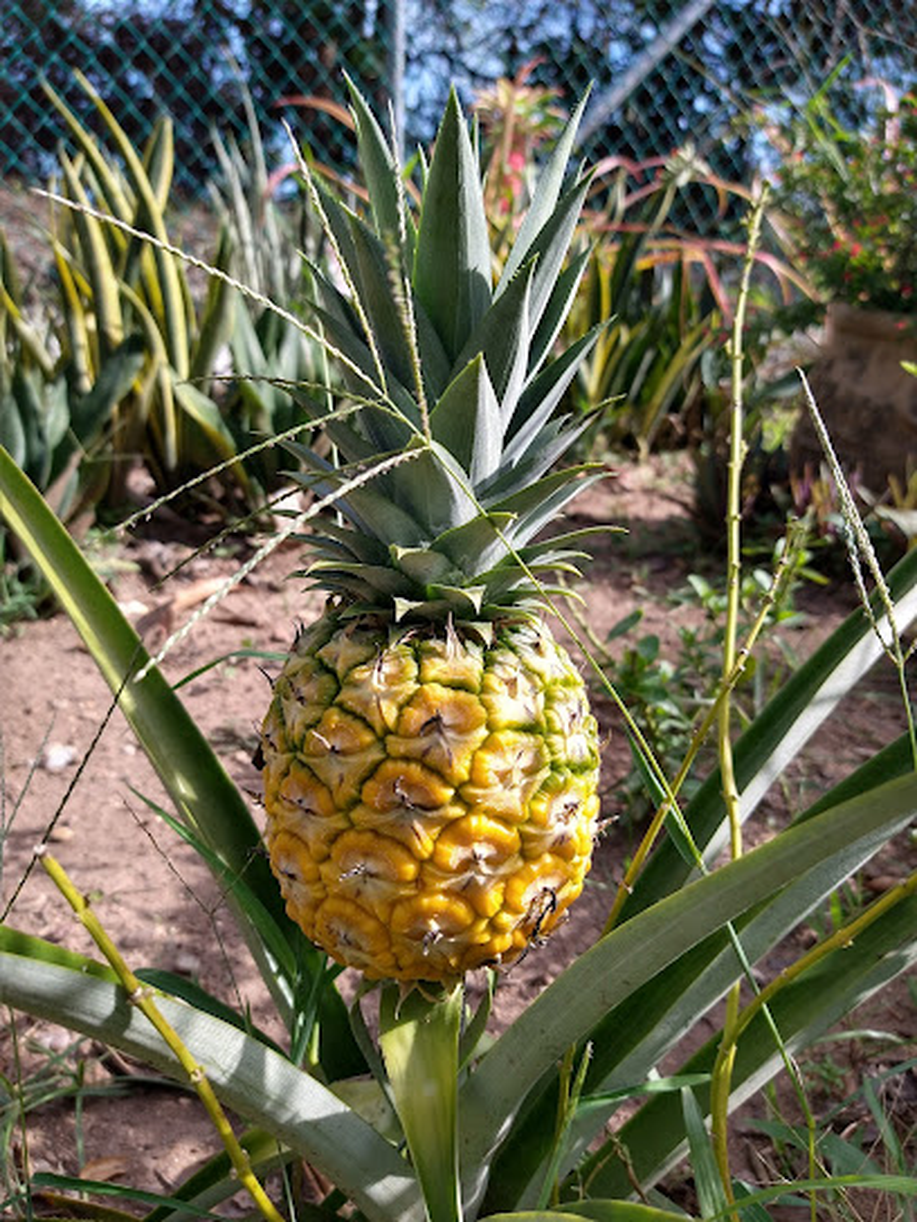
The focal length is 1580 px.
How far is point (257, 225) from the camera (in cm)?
156.0
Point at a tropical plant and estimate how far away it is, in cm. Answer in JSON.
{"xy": [138, 304], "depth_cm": 120.1}
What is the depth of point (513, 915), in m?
0.55
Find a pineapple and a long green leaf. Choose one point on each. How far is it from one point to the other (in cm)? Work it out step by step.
Pineapple: at (437, 589), depth ≈ 56.1 cm
Long green leaf: at (452, 236), depth ≈ 54.7 cm
Offset across the image ≈ 12.2 cm
Depth offset = 56.1 - 54.7 = 1.4 cm
Straight-line distance = √(offset across the image² + depth offset²) = √(12.2² + 1.4²) = 12.3 cm
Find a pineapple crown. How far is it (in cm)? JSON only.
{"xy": [446, 387], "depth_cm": 56.2}
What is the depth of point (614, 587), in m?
1.34
